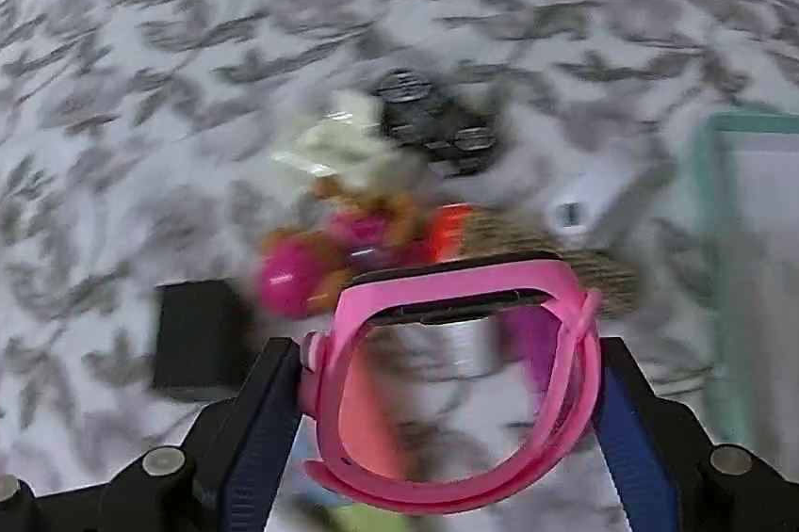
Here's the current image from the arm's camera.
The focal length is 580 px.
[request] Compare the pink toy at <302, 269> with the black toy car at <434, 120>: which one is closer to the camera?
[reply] the pink toy
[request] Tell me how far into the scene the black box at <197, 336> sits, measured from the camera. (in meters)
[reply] 0.231 m
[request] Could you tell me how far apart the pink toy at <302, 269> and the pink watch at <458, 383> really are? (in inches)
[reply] 3.3 in
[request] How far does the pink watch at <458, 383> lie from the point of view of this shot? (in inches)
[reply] 9.7 in
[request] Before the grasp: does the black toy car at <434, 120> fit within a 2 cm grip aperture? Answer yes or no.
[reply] no
